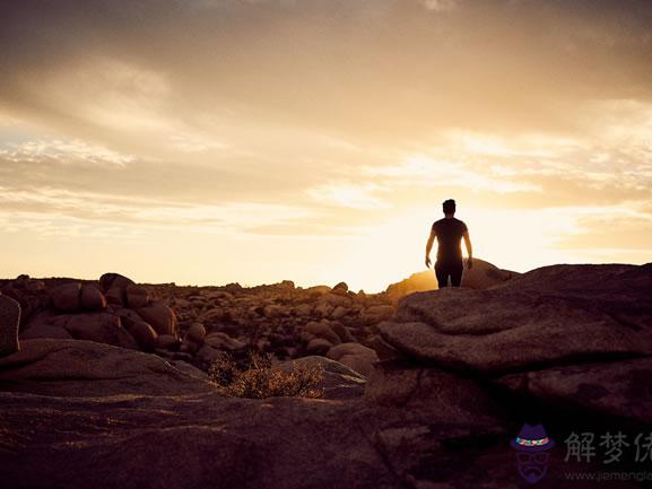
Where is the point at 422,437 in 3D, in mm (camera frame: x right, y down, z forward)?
(966, 1942, 5733)

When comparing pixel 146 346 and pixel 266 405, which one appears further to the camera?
pixel 146 346

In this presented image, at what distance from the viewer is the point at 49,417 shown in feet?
22.8

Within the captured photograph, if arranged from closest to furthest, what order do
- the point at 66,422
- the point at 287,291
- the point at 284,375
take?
1. the point at 66,422
2. the point at 284,375
3. the point at 287,291

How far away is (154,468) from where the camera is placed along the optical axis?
5.43 m

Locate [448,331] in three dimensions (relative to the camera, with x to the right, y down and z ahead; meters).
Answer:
(1.46, 1.04, 6.84)

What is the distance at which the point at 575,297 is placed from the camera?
257 inches

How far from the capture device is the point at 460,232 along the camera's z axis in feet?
42.1

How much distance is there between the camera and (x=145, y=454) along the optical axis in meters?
5.61

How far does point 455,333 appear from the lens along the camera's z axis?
676 cm

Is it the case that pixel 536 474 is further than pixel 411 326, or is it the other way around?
pixel 411 326

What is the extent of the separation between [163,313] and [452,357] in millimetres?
12996

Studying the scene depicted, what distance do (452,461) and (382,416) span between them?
1.29m

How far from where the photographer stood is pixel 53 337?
46.5 ft

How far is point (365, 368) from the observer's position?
1530cm

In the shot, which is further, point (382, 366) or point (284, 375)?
point (284, 375)

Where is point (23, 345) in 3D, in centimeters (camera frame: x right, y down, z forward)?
(-601, 200, 1139)

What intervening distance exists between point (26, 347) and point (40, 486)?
7.04m

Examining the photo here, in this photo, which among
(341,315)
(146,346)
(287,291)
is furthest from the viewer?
(287,291)

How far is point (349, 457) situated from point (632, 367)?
280 centimetres

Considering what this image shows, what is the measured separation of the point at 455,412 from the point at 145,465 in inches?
127

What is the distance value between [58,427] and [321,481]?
3.36 m

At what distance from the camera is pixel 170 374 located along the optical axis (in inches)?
469
